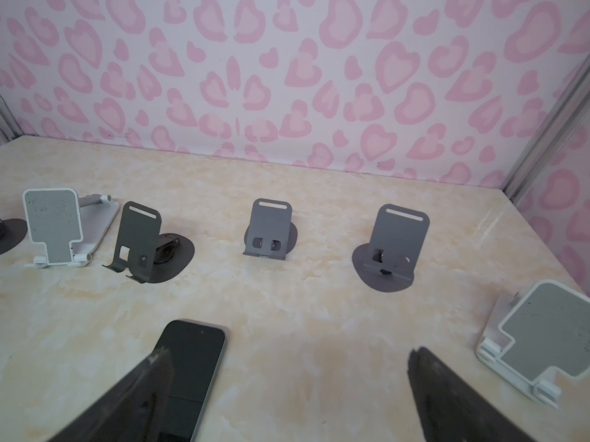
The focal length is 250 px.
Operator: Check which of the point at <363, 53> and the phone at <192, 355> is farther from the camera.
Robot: the point at <363, 53>
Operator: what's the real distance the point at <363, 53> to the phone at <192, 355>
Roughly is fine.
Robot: approximately 0.50 m
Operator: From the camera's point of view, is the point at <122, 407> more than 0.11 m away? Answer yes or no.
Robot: no
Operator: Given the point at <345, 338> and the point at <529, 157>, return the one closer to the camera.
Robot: the point at <345, 338>
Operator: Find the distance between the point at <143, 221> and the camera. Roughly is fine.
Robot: approximately 0.30 m
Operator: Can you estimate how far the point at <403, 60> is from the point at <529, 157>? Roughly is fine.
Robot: approximately 0.30 m
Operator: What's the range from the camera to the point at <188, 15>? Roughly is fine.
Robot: approximately 0.44 m
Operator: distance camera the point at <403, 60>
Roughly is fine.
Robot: approximately 0.44 m
